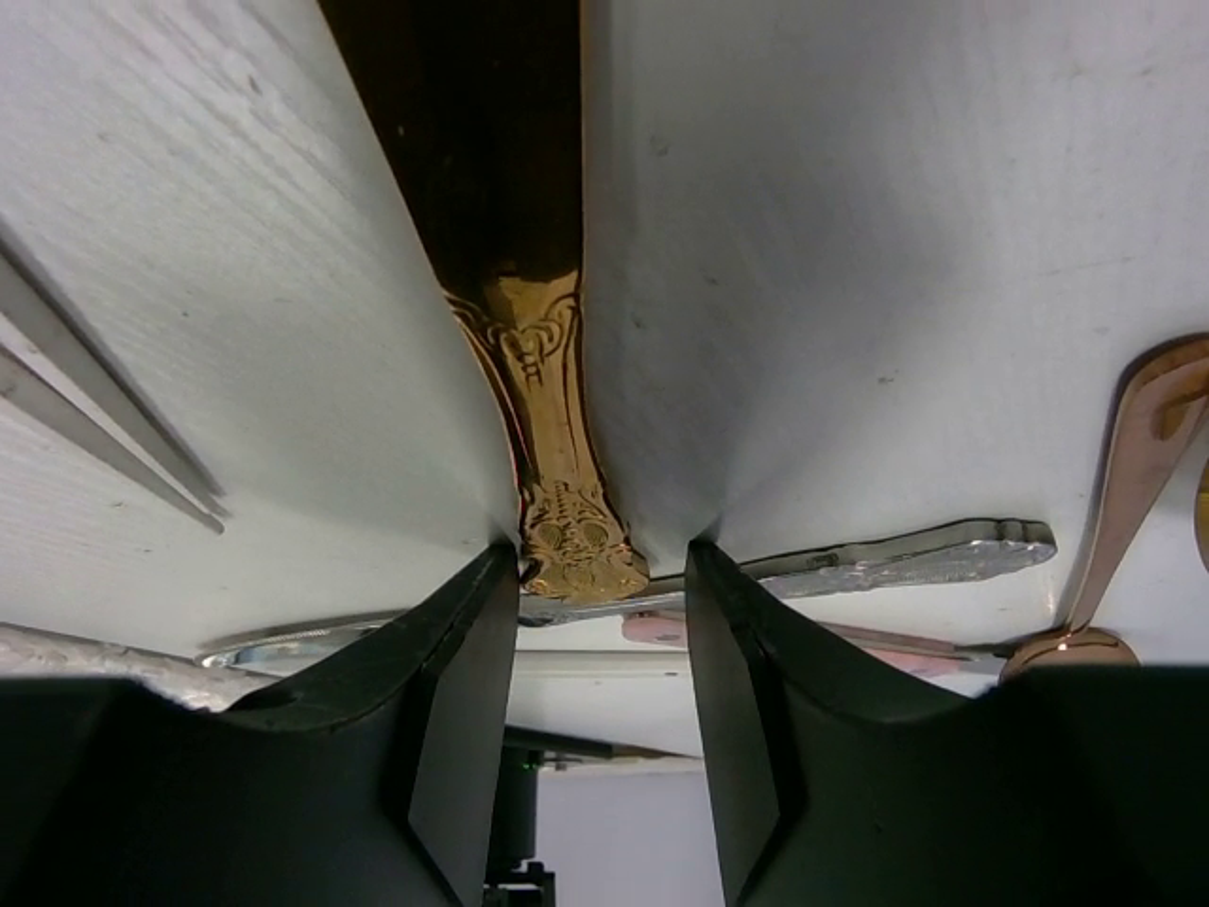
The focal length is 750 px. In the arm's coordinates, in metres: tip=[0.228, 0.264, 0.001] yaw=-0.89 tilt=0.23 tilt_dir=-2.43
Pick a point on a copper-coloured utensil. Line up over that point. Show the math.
Copper-coloured utensil: at (1134, 454)
Spot straight below the gripper: (598, 554)
Error right in the picture ≈ 0.076 m
Error up in the picture ≈ 0.048 m
Picture right, in the arm's axes = (cos(yaw), sin(yaw)) = (cos(-0.89), sin(-0.89)) = (0.629, -0.777)
Picture up, in the arm's axes = (-sin(yaw), cos(yaw)) = (0.777, 0.629)
Move = error right · picture right + error up · picture up = 0.076 · (0.629, -0.777) + 0.048 · (0.777, 0.629) = (0.085, -0.029) m
Target = tip + move = (0.228, 0.264) + (0.085, -0.029) = (0.313, 0.235) m
Length of the move = √(0.085² + (-0.029)²) = 0.090 m
Lined up already (within 0.02 m)? 0.090 ≥ 0.02, so no
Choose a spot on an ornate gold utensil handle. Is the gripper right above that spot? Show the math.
Ornate gold utensil handle: at (548, 407)
Spot straight below the gripper: (598, 554)
Error right in the picture ≈ -0.004 m
Error up in the picture ≈ 0.063 m
Picture right, in the arm's axes = (cos(yaw), sin(yaw)) = (cos(-0.89), sin(-0.89)) = (0.629, -0.777)
Picture up, in the arm's axes = (-sin(yaw), cos(yaw)) = (0.777, 0.629)
Move = error right · picture right + error up · picture up = -0.004 · (0.629, -0.777) + 0.063 · (0.777, 0.629) = (0.046, 0.043) m
Target = tip + move = (0.228, 0.264) + (0.046, 0.043) = (0.274, 0.307) m
Length of the move = √(0.046² + 0.043²) = 0.063 m
Lined up (within 0.02 m)? 0.063 ≥ 0.02, so no
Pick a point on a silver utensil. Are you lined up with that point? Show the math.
Silver utensil: at (909, 554)
Spot straight below the gripper: (598, 554)
Error right in the picture ≈ 0.060 m
Error up in the picture ≈ 0.003 m
Picture right, in the arm's axes = (cos(yaw), sin(yaw)) = (cos(-0.89), sin(-0.89)) = (0.629, -0.777)
Picture up, in the arm's axes = (-sin(yaw), cos(yaw)) = (0.777, 0.629)
Move = error right · picture right + error up · picture up = 0.060 · (0.629, -0.777) + 0.003 · (0.777, 0.629) = (0.040, -0.045) m
Target = tip + move = (0.228, 0.264) + (0.040, -0.045) = (0.268, 0.219) m
Length of the move = √(0.040² + (-0.045)²) = 0.060 m
Lined up (within 0.02 m)? 0.060 ≥ 0.02, so no
